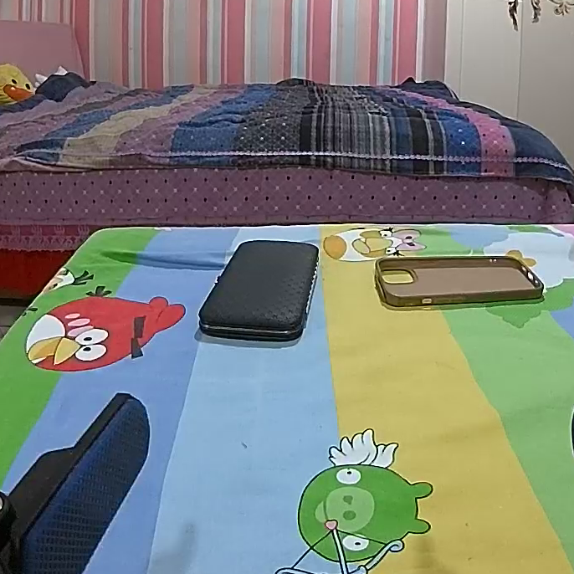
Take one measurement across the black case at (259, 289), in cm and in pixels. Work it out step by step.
True span ≈ 8.1 cm
Endpoints: (214, 285), (310, 294)
Span in pixels = √((310 - 214)² + (294 - 285)²) = 96 px
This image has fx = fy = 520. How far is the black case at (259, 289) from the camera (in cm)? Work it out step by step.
Distance from the camera = focal length × true span / span in pixels = 520 × 8.1 / 96 = 43.9 cm
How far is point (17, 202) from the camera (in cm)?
117.6
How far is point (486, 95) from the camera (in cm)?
253.2
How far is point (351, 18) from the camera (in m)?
2.93
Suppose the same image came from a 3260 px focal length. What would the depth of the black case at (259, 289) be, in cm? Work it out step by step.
Distance from the camera = focal length × true span / span in pixels = 3260 × 8.1 / 96 = 275.1 cm
